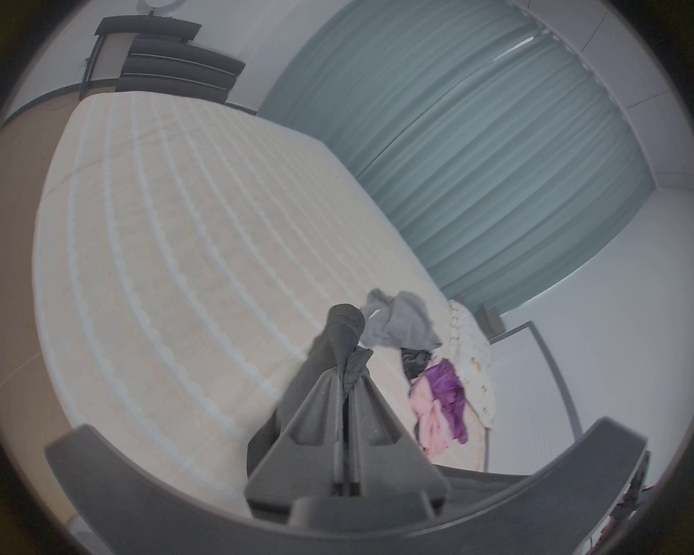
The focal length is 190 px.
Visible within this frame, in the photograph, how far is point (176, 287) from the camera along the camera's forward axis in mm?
217

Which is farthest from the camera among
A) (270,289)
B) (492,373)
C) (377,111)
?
(377,111)

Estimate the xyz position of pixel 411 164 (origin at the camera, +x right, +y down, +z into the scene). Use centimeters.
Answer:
(50.7, -88.2, 128.7)

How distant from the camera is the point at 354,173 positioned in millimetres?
1514

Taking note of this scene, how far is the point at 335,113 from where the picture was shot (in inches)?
53.79

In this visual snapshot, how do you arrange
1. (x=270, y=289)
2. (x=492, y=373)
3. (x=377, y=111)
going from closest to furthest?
1. (x=270, y=289)
2. (x=492, y=373)
3. (x=377, y=111)

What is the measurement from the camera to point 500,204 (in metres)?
1.08

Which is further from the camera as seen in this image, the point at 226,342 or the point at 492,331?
the point at 492,331

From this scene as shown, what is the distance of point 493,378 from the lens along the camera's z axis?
31.14 inches

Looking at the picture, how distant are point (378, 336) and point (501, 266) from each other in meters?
1.44

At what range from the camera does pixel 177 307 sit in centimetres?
20.7

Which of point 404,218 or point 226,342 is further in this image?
point 404,218

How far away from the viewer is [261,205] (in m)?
0.43

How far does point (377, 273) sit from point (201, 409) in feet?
1.98

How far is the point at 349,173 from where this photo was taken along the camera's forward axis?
1.21 m

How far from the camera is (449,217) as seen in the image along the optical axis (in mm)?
1298

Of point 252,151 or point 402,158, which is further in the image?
point 402,158

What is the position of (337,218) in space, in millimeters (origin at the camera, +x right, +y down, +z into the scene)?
(-32, -217, 679)

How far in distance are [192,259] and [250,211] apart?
19.2 centimetres

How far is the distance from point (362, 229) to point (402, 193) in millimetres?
869

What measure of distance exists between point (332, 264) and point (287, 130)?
38.11 inches

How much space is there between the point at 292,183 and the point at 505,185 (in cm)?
145.1

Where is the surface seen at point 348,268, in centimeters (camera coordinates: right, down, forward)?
(0.7, -2.6, 55.4)
